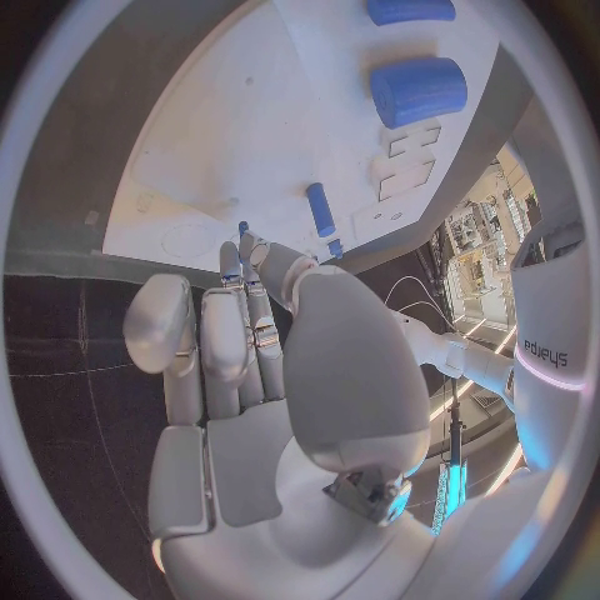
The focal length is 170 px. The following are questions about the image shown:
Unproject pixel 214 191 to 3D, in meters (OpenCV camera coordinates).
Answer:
(-0.062, -0.067, 0.112)

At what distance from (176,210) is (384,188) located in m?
0.211

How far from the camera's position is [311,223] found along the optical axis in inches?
8.32

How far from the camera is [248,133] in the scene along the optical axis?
0.082 metres

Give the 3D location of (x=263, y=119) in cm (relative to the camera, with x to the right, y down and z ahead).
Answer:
(-1.8, -8.5, 7.7)

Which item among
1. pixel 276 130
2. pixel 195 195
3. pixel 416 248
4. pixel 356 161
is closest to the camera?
pixel 276 130

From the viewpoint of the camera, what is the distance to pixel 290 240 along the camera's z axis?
23.9 cm

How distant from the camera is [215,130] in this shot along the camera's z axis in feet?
0.237

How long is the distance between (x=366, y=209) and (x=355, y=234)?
7.7 cm

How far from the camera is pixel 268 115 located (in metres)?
0.076

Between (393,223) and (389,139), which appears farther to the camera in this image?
(393,223)

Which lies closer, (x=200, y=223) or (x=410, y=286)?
(x=200, y=223)

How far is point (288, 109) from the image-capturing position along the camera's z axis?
76 millimetres

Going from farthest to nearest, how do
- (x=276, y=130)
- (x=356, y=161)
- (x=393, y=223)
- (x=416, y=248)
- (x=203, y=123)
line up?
(x=416, y=248), (x=393, y=223), (x=356, y=161), (x=276, y=130), (x=203, y=123)

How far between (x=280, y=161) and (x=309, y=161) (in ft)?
0.081

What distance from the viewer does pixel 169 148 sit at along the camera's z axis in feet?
0.220

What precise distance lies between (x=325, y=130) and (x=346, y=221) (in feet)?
0.511

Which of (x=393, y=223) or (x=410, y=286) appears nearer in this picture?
(x=393, y=223)

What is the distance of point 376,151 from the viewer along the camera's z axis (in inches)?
4.95

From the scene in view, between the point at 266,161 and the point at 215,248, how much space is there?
139 millimetres

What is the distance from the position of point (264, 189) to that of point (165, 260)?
0.166 metres

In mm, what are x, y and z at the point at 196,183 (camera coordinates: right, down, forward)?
(-70, -67, 98)

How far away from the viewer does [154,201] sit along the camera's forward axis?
0.108 metres
